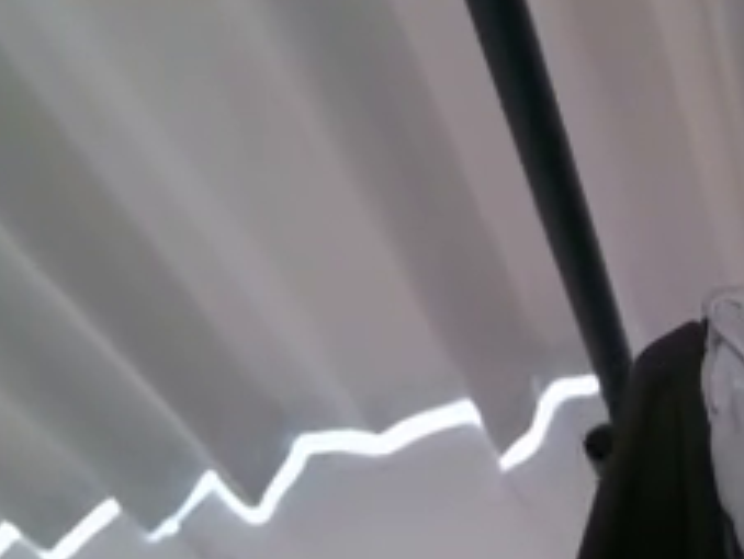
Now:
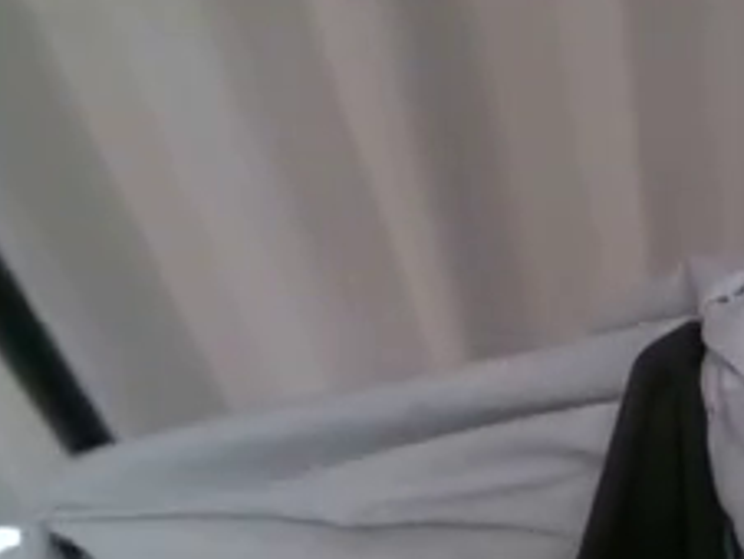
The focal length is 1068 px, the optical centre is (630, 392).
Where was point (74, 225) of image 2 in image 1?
[380, 119]
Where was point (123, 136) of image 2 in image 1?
[424, 25]
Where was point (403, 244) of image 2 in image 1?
[689, 117]
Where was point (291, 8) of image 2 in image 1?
out of view
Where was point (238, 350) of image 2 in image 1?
[525, 240]
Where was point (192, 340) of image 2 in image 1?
[483, 232]
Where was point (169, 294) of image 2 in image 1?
[463, 186]
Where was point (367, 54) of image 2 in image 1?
out of view
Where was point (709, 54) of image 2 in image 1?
out of view
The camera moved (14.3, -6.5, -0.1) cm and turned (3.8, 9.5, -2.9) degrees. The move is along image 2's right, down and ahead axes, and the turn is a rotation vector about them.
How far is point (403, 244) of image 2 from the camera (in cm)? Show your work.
In image 1: (689, 117)
Lens distortion: small
Corrected for the turn = (689, 117) rotated by (-3.8, -9.5, 2.9) degrees = (524, 189)
Shift in x = 524 - 403 = 121 px
Pixels from centre = 524 - 630 = -106 px
Depth = (focal length * move right - pixels from centre * move ahead) / shift = (1068 * 14.3 - (-106) * (-0.1)) / 121 = (15272.4 - 10.6) / 121 = 15261.8 / 121 = 126.1 cm
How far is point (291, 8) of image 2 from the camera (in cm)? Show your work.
In image 1: out of view, so can't triangulate
Depth ~ 102.7 cm
